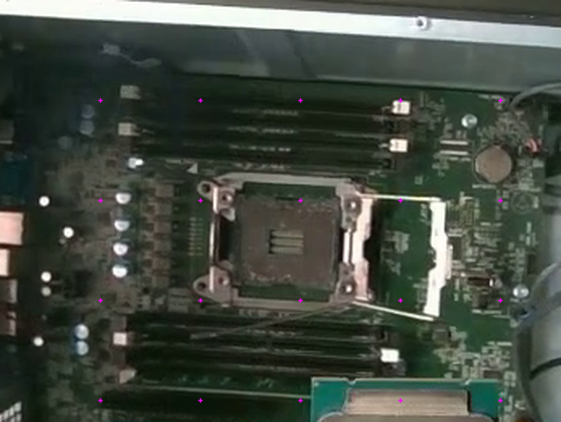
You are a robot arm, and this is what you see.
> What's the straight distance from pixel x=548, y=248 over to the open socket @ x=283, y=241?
That's roughly 157 mm.
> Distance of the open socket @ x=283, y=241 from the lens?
Estimated at 367 mm.
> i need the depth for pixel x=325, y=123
The depth is 363 mm.
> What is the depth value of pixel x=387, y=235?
362 mm.
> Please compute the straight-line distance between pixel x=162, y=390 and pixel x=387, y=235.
Best guess: 157 mm.
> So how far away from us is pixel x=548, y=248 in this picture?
363 mm.
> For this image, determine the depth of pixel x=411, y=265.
Around 361 mm.
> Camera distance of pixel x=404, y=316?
Maybe 362 mm.
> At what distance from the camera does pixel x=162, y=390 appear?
The camera is 379 mm from pixel x=162, y=390.
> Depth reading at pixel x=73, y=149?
The depth is 386 mm.
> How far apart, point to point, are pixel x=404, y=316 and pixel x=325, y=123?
About 119 mm, straight-line.
